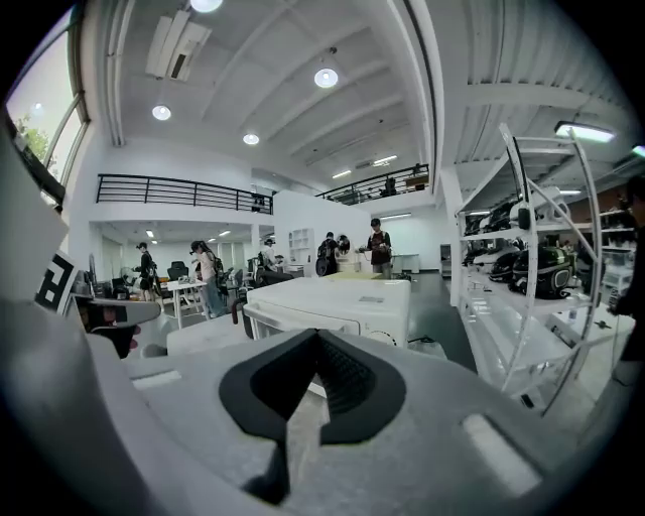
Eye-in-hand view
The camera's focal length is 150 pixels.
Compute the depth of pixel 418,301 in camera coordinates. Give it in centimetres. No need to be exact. 262 centimetres from the camera.
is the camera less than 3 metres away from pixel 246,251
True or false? False.
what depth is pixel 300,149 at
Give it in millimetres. About 5733 millimetres.
